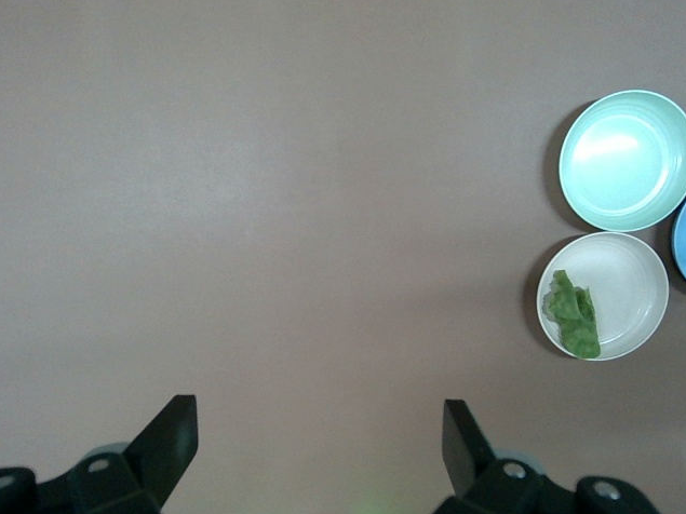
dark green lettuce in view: true
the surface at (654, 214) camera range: 0.602 m
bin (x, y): not in frame
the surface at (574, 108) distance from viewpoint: 0.602 m
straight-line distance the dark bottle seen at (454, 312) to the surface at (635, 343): no dark bottle in view
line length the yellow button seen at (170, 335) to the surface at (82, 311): can't see any yellow button
